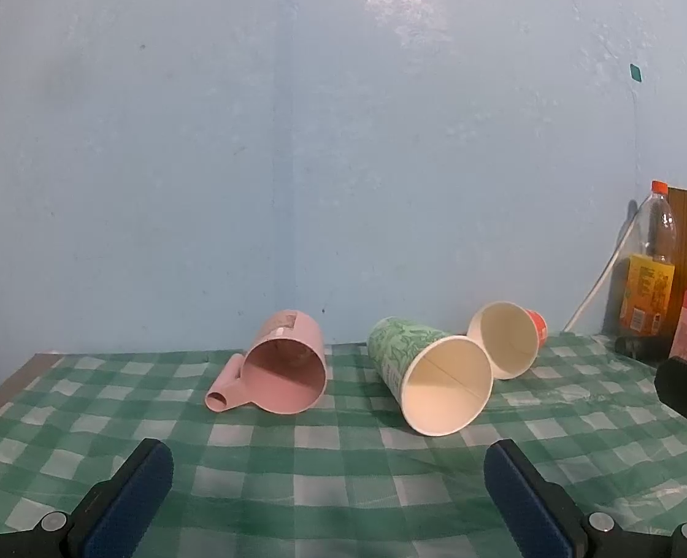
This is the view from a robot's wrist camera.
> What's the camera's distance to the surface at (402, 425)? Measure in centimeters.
29.8
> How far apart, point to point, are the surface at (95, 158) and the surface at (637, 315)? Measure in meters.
0.777
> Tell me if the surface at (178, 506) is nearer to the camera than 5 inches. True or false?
False
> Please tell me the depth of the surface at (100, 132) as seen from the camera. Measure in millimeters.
357
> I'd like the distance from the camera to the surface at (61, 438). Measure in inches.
9.2
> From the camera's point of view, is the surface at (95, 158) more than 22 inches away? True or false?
False
